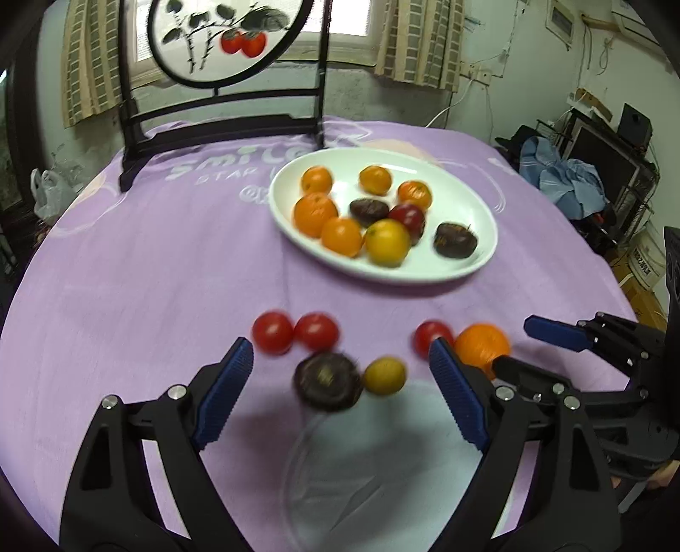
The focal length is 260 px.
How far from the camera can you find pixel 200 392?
7.2cm

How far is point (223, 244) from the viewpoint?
9.21 inches

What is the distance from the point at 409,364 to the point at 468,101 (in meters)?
1.24

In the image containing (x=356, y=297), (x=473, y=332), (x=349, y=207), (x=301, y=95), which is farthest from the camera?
(x=301, y=95)

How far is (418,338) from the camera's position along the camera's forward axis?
0.17 metres

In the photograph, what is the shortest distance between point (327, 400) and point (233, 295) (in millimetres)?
113

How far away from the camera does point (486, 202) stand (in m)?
0.33

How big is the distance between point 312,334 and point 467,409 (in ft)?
0.35

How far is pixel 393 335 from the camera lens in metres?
0.19

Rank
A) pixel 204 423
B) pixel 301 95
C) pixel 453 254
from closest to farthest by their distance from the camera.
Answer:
pixel 204 423, pixel 453 254, pixel 301 95

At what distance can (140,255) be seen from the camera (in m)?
0.21

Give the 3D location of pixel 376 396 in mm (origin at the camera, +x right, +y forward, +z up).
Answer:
(24, 158, -84)

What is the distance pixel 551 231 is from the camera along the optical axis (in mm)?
314

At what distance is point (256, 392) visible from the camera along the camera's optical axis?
0.15 metres

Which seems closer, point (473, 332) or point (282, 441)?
point (282, 441)

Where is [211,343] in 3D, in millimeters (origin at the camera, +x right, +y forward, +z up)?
(-94, 168, -54)

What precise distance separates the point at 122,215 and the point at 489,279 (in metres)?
0.45

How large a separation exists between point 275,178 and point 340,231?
0.11 m

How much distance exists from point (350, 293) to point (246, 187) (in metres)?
0.19

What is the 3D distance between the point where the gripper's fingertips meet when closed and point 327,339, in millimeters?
35

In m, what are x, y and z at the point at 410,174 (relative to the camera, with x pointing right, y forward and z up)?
(0.101, 0.345, 0.135)

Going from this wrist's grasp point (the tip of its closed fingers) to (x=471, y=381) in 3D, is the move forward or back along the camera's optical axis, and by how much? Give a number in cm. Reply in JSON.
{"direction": "back", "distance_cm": 5.1}

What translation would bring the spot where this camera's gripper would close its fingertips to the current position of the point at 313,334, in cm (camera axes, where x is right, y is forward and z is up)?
(-1.6, 3.1, -0.7)

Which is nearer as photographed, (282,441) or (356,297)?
(282,441)

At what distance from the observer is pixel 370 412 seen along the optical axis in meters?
0.15

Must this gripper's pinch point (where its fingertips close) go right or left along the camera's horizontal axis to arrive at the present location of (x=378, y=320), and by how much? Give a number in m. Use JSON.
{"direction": "right", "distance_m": 0.030}

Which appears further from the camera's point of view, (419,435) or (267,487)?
(419,435)
